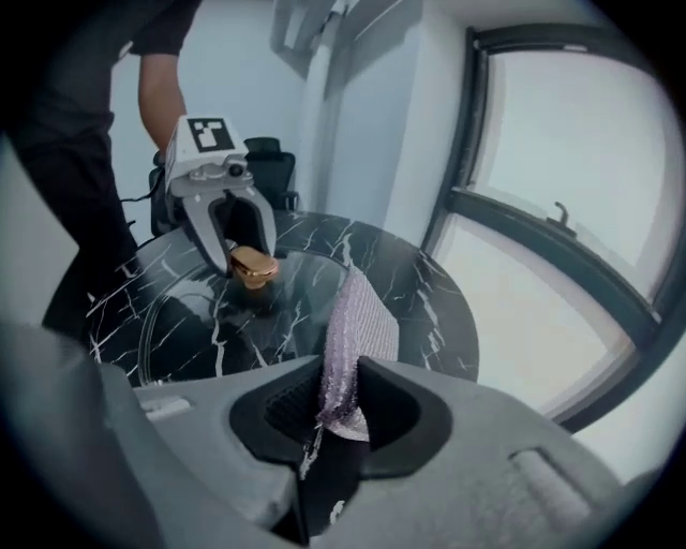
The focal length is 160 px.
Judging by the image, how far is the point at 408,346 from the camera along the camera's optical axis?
17.2 centimetres

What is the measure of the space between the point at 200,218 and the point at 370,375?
7.87 inches

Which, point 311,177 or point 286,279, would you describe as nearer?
point 286,279

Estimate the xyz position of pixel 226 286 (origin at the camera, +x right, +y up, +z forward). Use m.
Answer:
(-0.173, -0.017, 0.206)

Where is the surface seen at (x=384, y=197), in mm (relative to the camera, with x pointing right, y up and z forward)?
(146, 286, 556)

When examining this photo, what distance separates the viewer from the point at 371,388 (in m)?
0.079

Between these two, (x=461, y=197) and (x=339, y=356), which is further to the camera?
(x=461, y=197)

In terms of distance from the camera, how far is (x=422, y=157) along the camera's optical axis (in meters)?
0.470

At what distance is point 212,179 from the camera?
0.437ft

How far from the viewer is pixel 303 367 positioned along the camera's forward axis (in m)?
0.084

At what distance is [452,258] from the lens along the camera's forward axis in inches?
26.42

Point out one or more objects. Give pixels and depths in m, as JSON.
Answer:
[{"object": "lid", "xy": [203, 316], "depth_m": 0.155}, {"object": "cloth", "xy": [356, 321], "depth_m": 0.116}]

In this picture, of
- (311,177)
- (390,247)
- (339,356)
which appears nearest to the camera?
(339,356)

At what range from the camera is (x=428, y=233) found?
674mm

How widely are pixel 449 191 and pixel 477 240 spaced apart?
234 millimetres

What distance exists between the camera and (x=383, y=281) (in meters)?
0.281

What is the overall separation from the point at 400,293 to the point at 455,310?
0.329 ft

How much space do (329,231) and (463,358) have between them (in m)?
0.434
